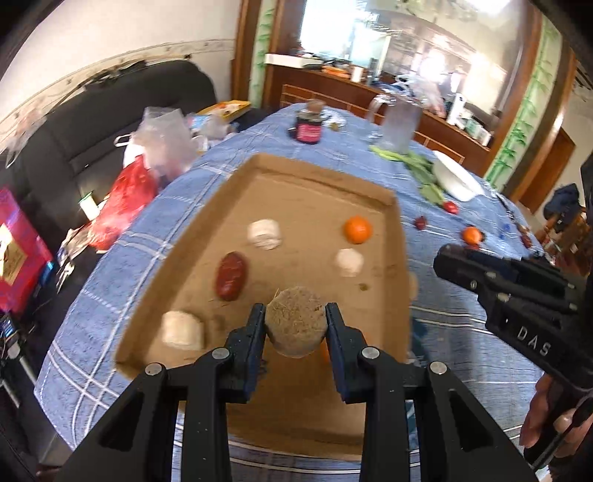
Compute the depth of the point at <181, 105> in camera coordinates. Tell me briefly.
The point at <181, 105> sits about 34.0 inches away.
Estimate the camera's range to the point at <288, 116>. Tell me briefly.
Close to 19.5 inches.
What is the depth value of the point at <191, 333>? Tell me briefly.
Its depth is about 5.8 inches.
